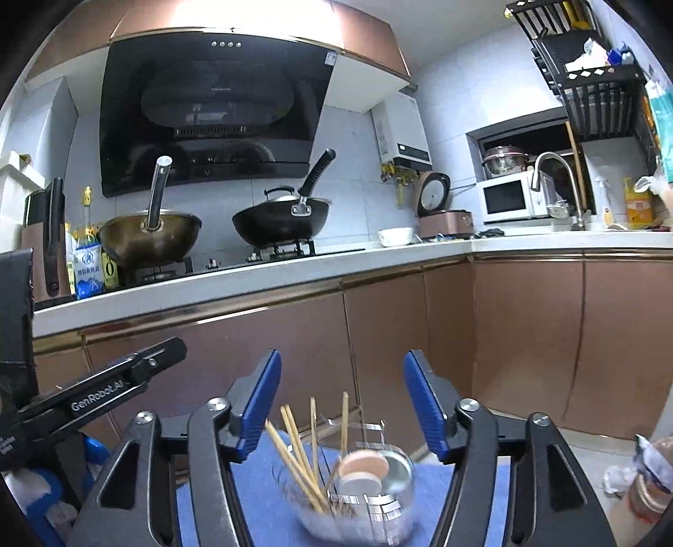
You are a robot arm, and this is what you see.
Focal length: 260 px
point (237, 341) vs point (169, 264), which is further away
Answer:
Point (169, 264)
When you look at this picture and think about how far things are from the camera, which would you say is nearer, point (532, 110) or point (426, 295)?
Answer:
Point (426, 295)
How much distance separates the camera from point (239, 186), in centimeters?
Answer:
95.6 cm
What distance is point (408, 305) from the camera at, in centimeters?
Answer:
69.5 cm
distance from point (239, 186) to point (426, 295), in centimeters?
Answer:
83.2 cm
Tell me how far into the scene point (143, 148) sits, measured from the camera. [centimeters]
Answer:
61.0 cm
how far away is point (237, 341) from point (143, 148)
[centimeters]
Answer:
79.0 cm
